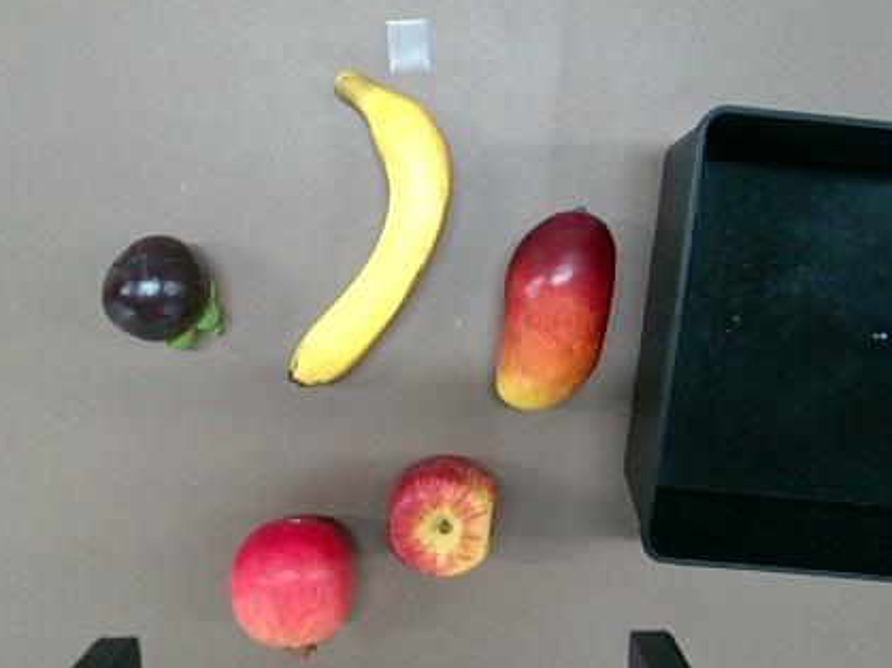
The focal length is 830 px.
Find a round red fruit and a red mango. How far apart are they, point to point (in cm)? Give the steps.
Round red fruit: pixel (292, 581), depth ≈ 48.4 cm
Red mango: pixel (556, 309), depth ≈ 46.4 cm
Offset across the image ≈ 22.0 cm
Depth offset = 48.4 − 46.4 = 2.0 cm
Total distance = √(offset across the image² + depth offset²) = √(22.0² + 2.0²) = 22.1 cm
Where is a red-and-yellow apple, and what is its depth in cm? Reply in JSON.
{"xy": [441, 515], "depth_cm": 48.3}
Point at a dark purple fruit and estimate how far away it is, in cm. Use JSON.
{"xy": [158, 288], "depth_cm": 46.7}
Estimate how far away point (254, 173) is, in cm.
50.8
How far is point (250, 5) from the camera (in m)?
0.491
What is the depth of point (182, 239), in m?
0.515
